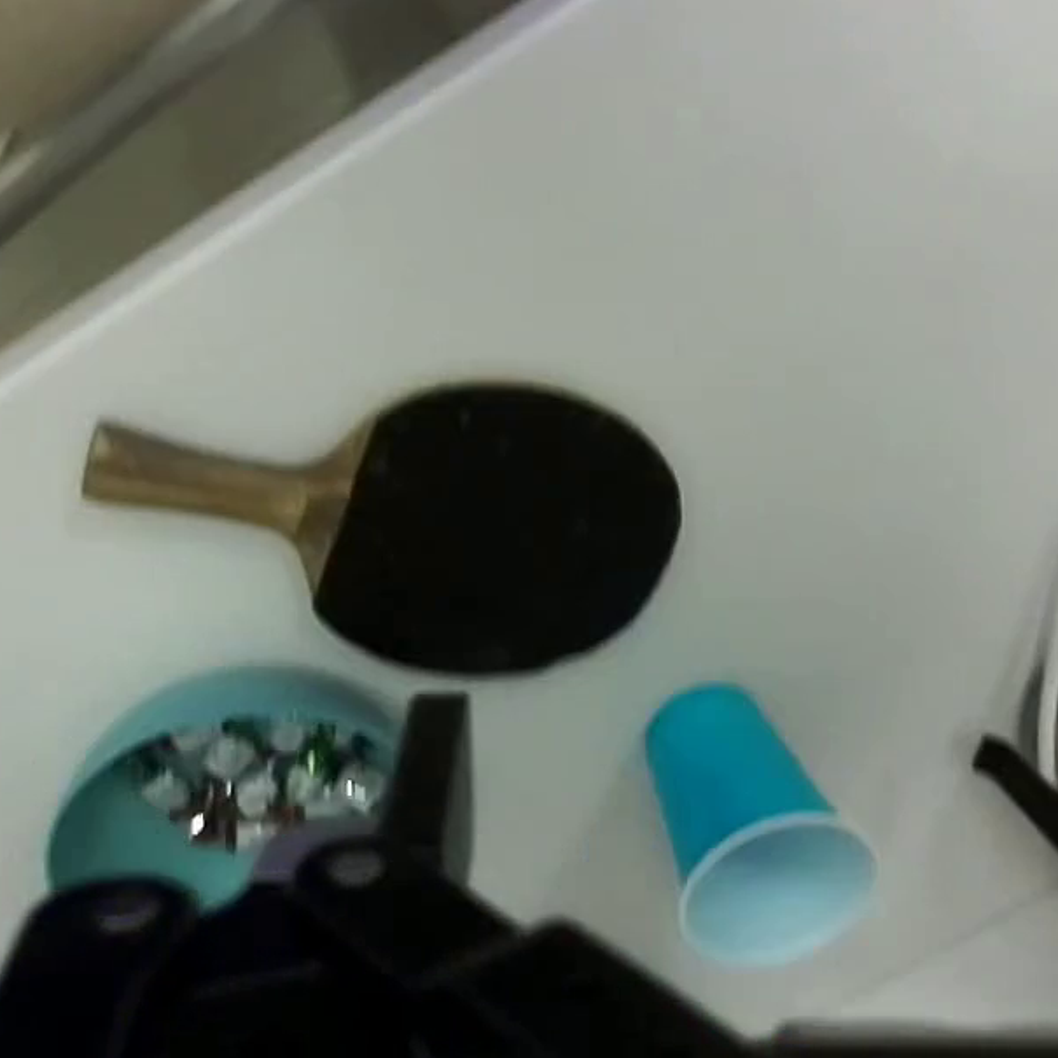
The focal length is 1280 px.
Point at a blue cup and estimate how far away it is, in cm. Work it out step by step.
Position in the image: (775, 864)
Endpoints: (648, 727), (819, 946)
Size in the image = sqrt((819 - 648)**2 + (946 - 727)**2) = 278 px
Physical size ~ 12.6 cm
Distance = focal length * physical size / size in the image = 1280 * 12.6 / 278 = 58.0 cm
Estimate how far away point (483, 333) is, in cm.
48.6
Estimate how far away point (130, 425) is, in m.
0.476
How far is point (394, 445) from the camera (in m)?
0.495
